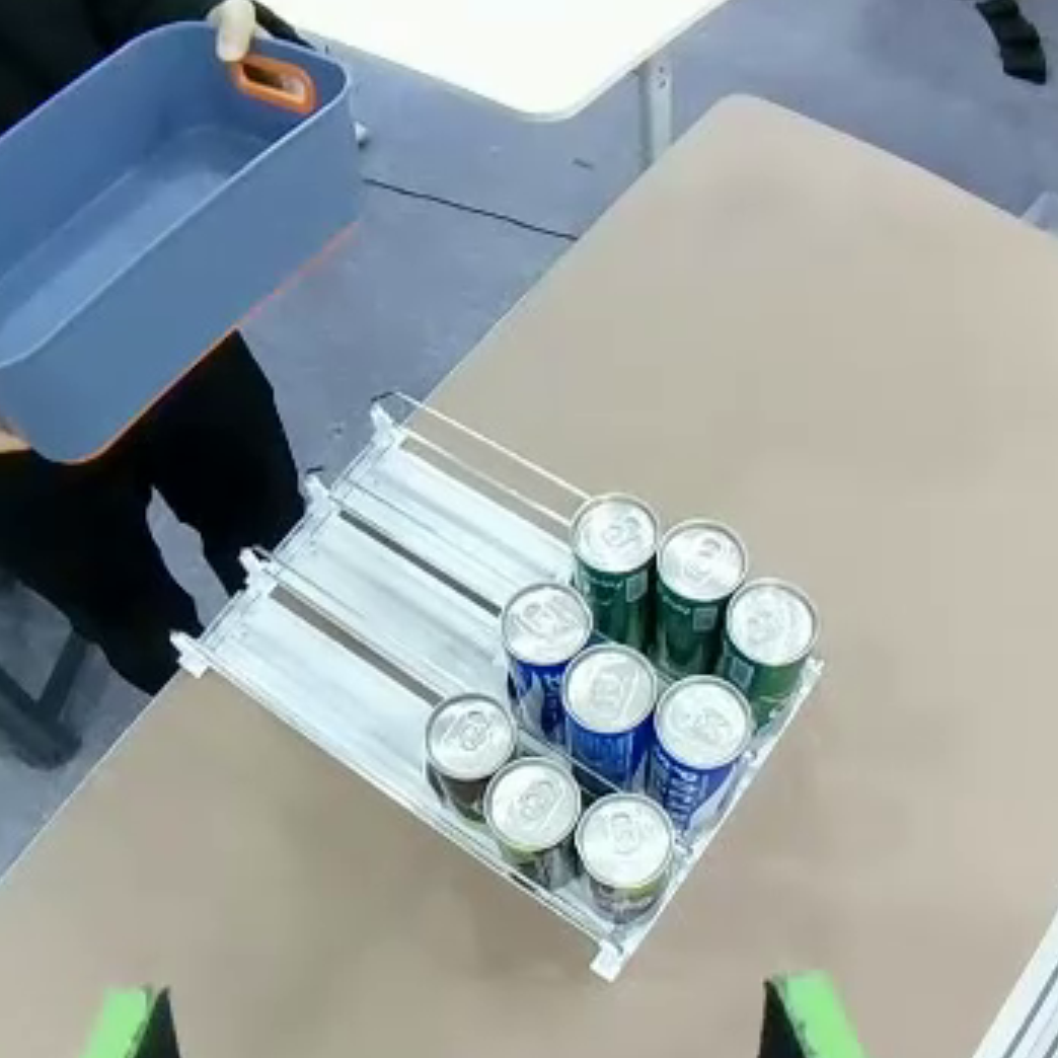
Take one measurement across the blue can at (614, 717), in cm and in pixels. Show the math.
True size ≈ 4.3 cm
Endpoints: (567, 717), (649, 717)
Size in pixels = 649 - 567 = 82 px
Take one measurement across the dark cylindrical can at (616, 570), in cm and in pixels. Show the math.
True size ≈ 4.4 cm
Endpoints: (575, 567), (651, 573)
Size in pixels = √((651 - 575)² + (573 - 567)²) = 76 px
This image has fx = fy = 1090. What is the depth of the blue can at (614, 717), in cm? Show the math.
Depth = focal length × true size / size in pixels = 1090 × 4.3 / 82 = 57.2 cm
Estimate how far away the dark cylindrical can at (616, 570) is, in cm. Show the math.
Depth = focal length × true size / size in pixels = 1090 × 4.4 / 76 = 63.1 cm
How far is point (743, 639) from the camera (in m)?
0.582
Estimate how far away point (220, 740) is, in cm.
75.2
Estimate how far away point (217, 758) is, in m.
0.748
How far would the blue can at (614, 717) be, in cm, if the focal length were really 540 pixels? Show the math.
Depth = focal length × true size / size in pixels = 540 × 4.3 / 82 = 28.3 cm
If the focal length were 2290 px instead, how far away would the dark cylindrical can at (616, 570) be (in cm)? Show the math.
Depth = focal length × true size / size in pixels = 2290 × 4.4 / 76 = 132.6 cm
